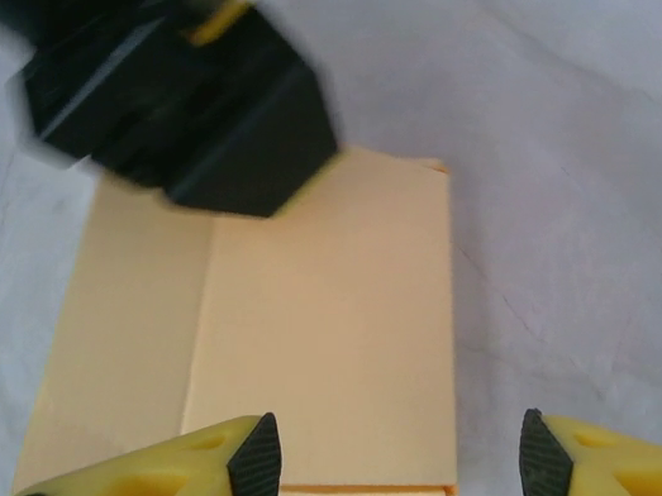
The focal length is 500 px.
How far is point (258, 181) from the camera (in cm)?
15.5
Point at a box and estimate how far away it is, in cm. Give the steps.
Position in the image: (323, 342)
Endpoints: (60, 316), (453, 330)
Span in the image = sqrt((453 - 60)^2 + (330 - 316)^2) = 393 px
Physical span ≈ 14.0 cm
Depth = focal length * physical span / span in the image = 500 * 14.0 / 393 = 17.8 cm
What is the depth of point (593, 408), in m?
0.238
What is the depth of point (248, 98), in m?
0.137
